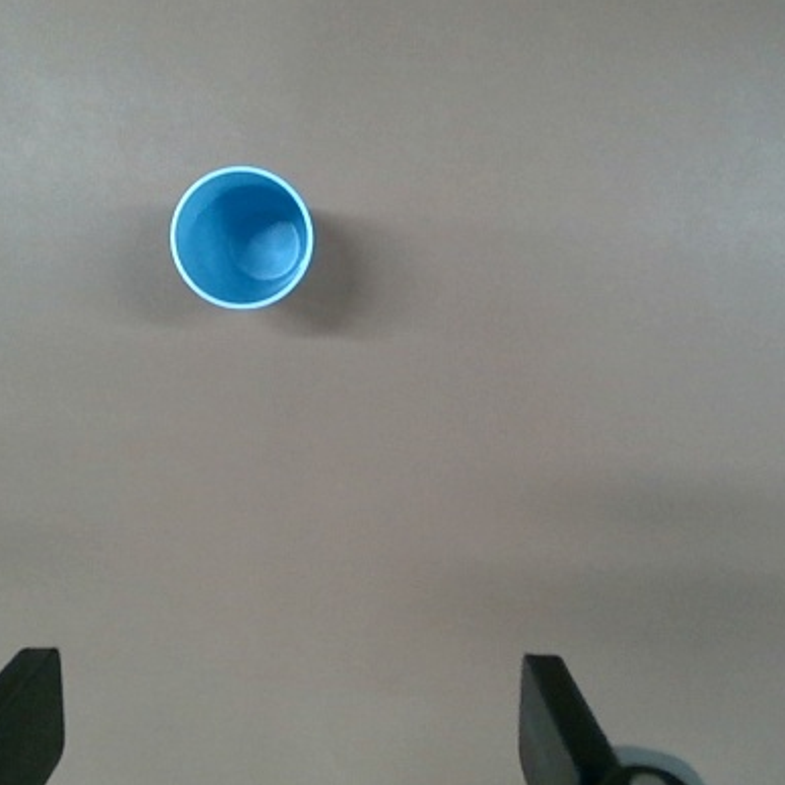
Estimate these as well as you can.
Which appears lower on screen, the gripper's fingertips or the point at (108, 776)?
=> The point at (108, 776)
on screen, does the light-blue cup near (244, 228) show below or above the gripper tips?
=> Above
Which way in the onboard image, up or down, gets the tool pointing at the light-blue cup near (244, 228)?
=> Up
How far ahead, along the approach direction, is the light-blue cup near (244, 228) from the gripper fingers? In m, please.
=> 0.389 m
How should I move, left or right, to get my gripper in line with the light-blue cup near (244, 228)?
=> Left
